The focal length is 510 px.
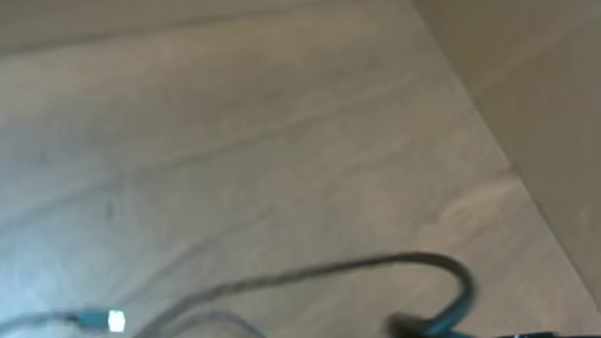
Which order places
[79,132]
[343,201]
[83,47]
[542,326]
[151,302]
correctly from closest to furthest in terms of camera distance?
[151,302], [79,132], [83,47], [343,201], [542,326]

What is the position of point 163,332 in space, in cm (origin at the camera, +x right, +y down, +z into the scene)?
(-13.0, 15.5, 47.5)

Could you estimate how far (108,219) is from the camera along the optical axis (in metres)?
0.49

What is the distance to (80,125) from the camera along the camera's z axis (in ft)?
1.70

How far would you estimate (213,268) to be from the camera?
528mm

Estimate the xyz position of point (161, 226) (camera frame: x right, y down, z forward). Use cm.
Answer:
(-14.2, 5.9, 51.8)

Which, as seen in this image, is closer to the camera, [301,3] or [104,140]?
[104,140]

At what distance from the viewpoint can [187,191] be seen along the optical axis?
1.804 ft

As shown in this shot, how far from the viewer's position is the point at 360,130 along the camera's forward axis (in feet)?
2.42

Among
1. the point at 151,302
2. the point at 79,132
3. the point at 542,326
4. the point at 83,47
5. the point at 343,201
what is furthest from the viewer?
the point at 542,326

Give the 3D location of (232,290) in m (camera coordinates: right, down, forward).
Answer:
(-0.072, 0.128, 0.530)

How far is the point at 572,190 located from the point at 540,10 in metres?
0.30

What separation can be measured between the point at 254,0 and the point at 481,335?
1.823 feet

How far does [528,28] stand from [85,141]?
69.0 centimetres

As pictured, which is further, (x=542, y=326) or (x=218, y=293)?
(x=542, y=326)

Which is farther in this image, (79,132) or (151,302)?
(79,132)

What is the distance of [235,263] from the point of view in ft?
1.78

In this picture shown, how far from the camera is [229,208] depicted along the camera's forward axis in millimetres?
569

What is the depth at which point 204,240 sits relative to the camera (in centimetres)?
53.7

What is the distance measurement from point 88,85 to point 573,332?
0.80 metres

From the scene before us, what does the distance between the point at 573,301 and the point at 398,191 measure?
15.52 inches

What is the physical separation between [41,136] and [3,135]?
0.03 meters

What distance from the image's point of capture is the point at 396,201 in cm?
71.7
